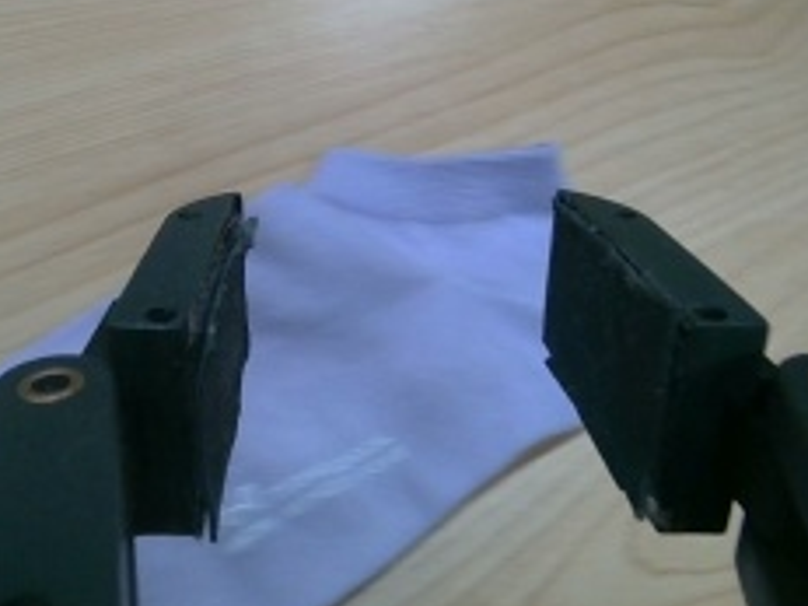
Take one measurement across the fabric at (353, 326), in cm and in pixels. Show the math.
Physical size ~ 10.2 cm
Endpoints: (350, 152), (358, 582)
Apparent size = sqrt((358 - 350)**2 + (582 - 152)**2) = 430 px
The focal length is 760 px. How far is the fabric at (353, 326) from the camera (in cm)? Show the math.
Distance = focal length * physical size / apparent size = 760 * 10.2 / 430 = 18.0 cm
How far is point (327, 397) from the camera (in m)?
0.17
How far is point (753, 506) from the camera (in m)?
0.07
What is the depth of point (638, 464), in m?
0.08
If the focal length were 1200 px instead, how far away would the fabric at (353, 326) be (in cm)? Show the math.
Distance = focal length * physical size / apparent size = 1200 * 10.2 / 430 = 28.5 cm
